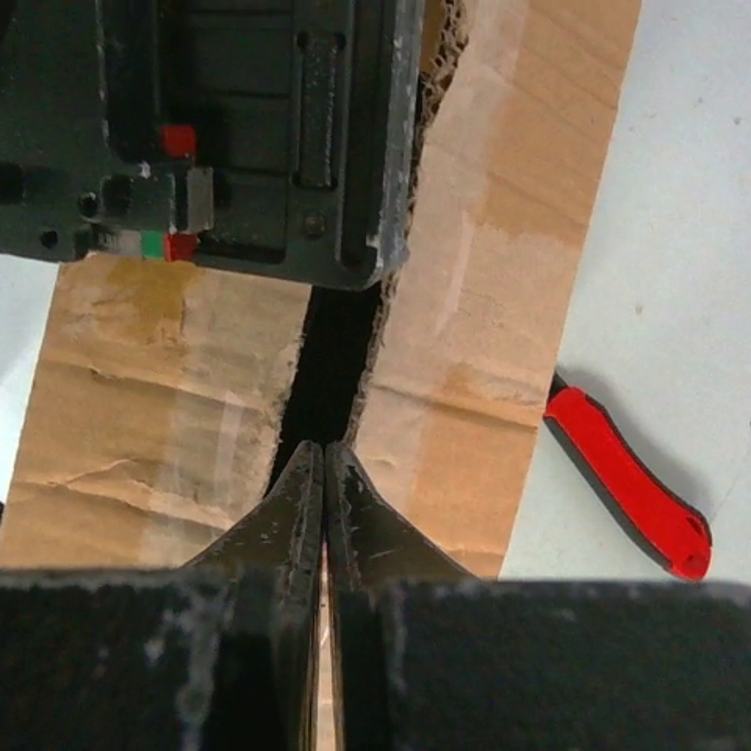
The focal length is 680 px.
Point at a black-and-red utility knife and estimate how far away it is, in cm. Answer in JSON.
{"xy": [659, 520], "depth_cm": 40.0}
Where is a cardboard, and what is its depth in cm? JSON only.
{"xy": [171, 337], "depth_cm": 16.0}
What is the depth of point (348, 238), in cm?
9.7
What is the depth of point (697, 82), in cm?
41.4
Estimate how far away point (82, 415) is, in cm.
16.3
